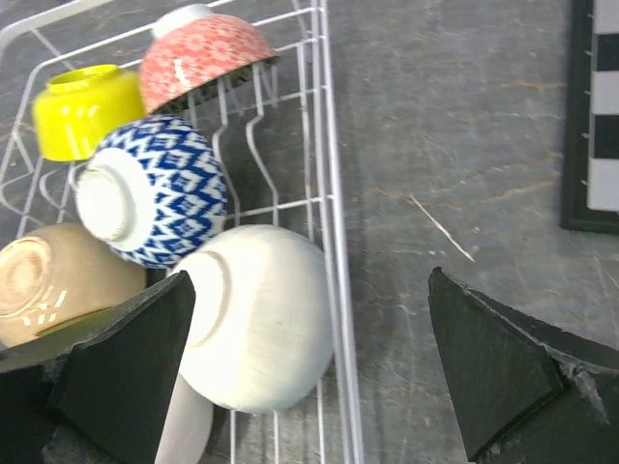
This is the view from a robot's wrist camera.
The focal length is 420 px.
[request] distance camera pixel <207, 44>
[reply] approximately 282 mm
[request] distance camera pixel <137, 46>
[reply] approximately 508 mm
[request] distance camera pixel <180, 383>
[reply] approximately 260 mm
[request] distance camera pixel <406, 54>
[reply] approximately 375 mm
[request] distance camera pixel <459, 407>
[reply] approximately 118 mm
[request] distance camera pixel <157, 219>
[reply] approximately 270 mm
